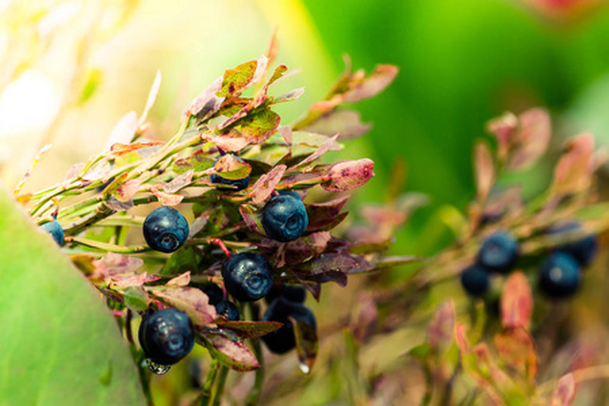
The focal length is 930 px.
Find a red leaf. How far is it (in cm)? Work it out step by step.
Location: (188, 303)
Edge pixels: (150, 288), (215, 317)
Size in the image = sqrt((215 - 150)**2 + (317 - 288)**2) = 71 px
True size ~ 1.1 cm
Distance from the camera = focal length * true size / size in the image = 930 * 1.1 / 71 = 14.4 cm
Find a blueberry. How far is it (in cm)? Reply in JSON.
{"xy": [167, 336], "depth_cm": 13.5}
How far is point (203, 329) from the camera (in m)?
0.143
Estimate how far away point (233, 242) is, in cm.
15.5
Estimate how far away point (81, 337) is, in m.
0.138
